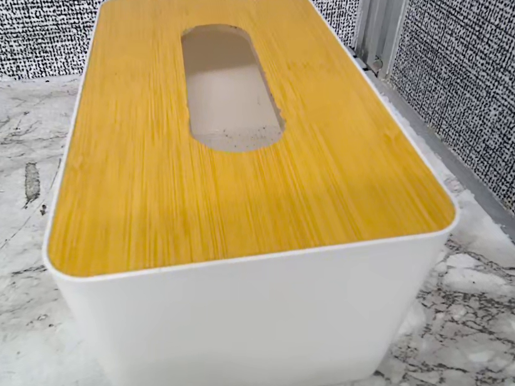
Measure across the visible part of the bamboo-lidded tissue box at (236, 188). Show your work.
True size ≈ 12.8 cm
Edge pixels: (50, 220), (422, 158)
Size in the image = √((422 − 50)² + (220 − 158)²) = 377 px
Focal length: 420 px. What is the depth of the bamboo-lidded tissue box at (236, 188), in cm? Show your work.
Distance from the camera = focal length × true size / size in the image = 420 × 12.8 / 377 = 14.3 cm
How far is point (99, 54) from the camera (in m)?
0.206
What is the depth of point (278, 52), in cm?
21.0
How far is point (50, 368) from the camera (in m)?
0.199
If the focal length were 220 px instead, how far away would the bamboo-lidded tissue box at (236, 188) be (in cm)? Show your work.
Distance from the camera = focal length × true size / size in the image = 220 × 12.8 / 377 = 7.5 cm
